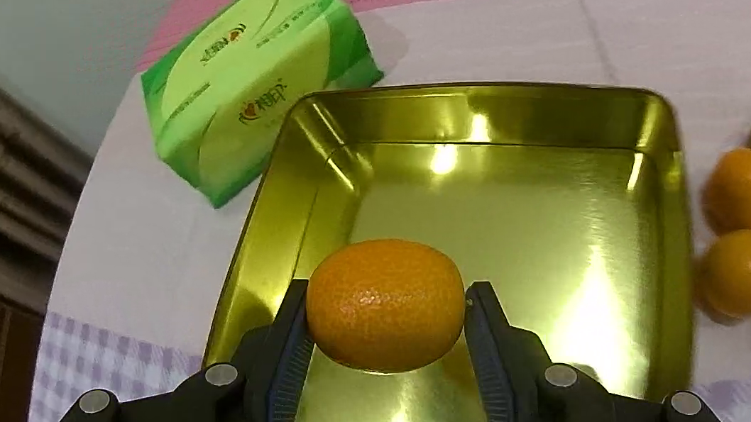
Operator: From where the camera sits, is the orange tangerine closer or farther than the green tissue pack?
Robot: closer
Operator: If the gripper picked up the orange tangerine, would it bring it closer to the camera or farther from the camera to place it at the open gold tin located at (664,195)?
Robot: farther
Operator: is the orange tangerine less than 0.7 inches across
Robot: no
Operator: Where is the orange tangerine relative to the open gold tin located at (664,195) in the image, left or right?
Robot: left
Operator: In this image, would the green tissue pack be right or left of the open gold tin located at (664,195)?
Robot: left
Operator: Given the orange tangerine, is the open gold tin located at (664,195) down or up from it in the picture?
Robot: up
